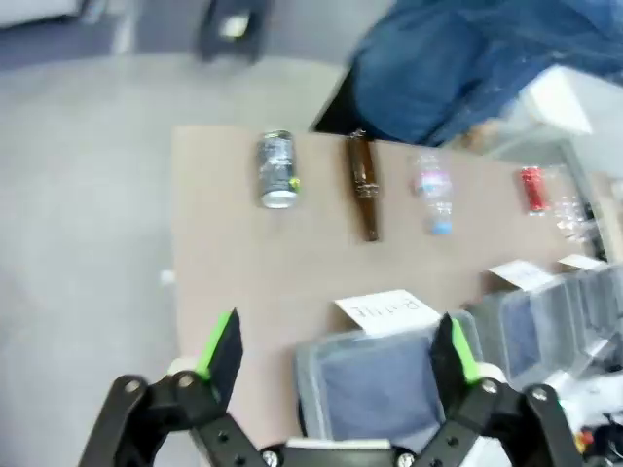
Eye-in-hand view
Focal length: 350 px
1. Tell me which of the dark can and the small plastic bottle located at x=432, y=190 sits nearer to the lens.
The dark can is closer to the camera.
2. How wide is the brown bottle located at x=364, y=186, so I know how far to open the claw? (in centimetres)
I'd estimate 4.0 cm.
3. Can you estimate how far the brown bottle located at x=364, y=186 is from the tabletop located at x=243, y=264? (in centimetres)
That's roughly 23.0 cm.
